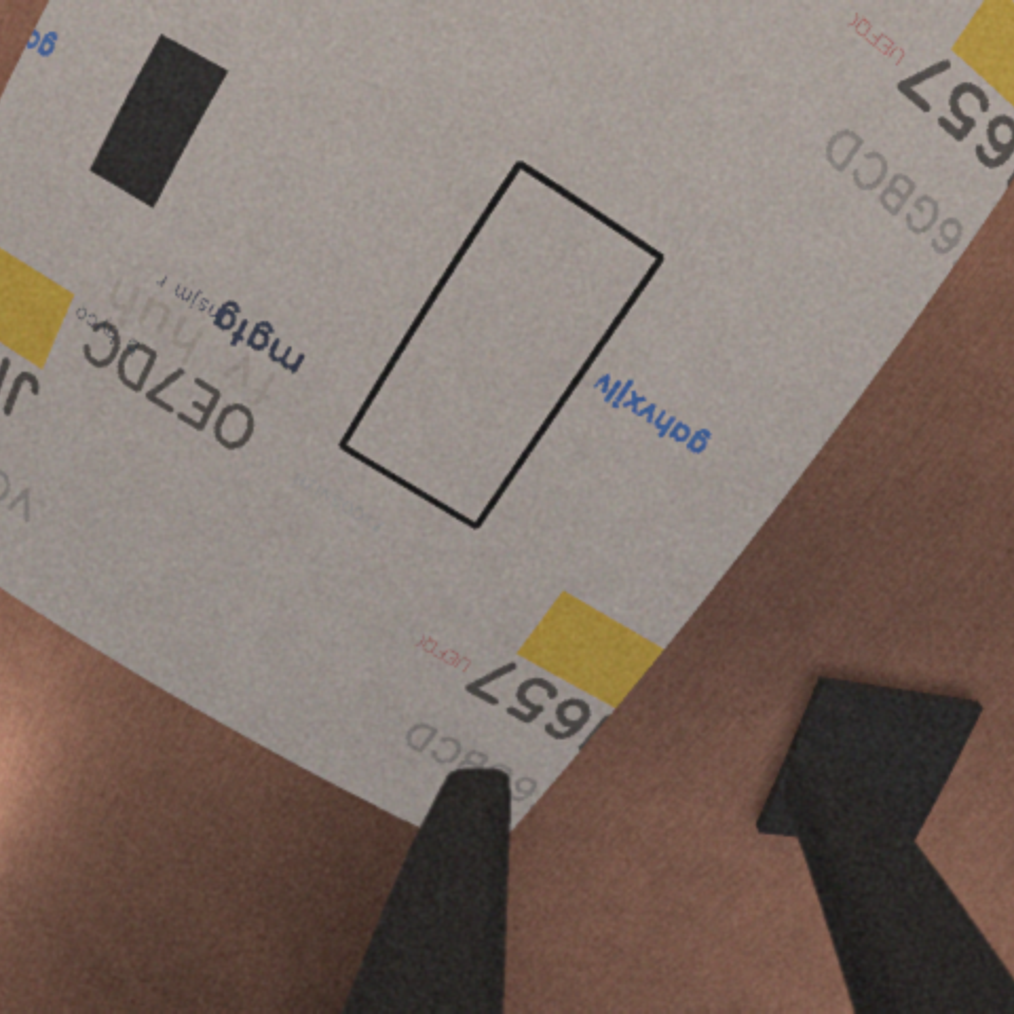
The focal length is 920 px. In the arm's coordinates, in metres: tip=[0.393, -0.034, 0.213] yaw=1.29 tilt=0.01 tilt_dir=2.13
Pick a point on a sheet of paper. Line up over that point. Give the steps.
Sheet of paper: at (434, 334)
Going straight down, the gripper lands at: (583, 427)
Gap right in the picture ≈ -0.032 m
Gap up in the picture ≈ 0.022 m
Picture right, in the arm's axes = (cos(yaw), sin(yaw)) = (cos(1.29), sin(1.29)) = (0.277, 0.961)
Picture up, in the arm's axes = (-sin(yaw), cos(yaw)) = (-0.961, 0.277)
Move = gap right · picture right + gap up · picture up = -0.032 · (0.277, 0.961) + 0.022 · (-0.961, 0.277) = (-0.030, -0.025) m
Target = tip + move = (0.393, -0.034) + (-0.030, -0.025) = (0.363, -0.059) m
Distance to move = √((-0.030)² + (-0.025)²) = 0.039 m
Already lined up (within 0.02 m)? 0.039 ≥ 0.02, so no
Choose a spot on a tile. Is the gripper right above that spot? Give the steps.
Tile: at (879, 744)
Going straight down, the gripper lands at: (583, 427)
Gap right in the picture ≈ 0.082 m
Gap up in the picture ≈ -0.090 m
Picture right, in the arm's axes = (cos(yaw), sin(yaw)) = (cos(1.29), sin(1.29)) = (0.277, 0.961)
Picture up, in the arm's axes = (-sin(yaw), cos(yaw)) = (-0.961, 0.277)
Move = gap right · picture right + gap up · picture up = 0.082 · (0.277, 0.961) + (-0.090) · (-0.961, 0.277) = (0.109, 0.054) m
Target = tip + move = (0.393, -0.034) + (0.109, 0.054) = (0.502, 0.020) m
Distance to move = √(0.109² + 0.054²) = 0.122 m
Lined up (within 0.02 m)? 0.122 ≥ 0.02, so no
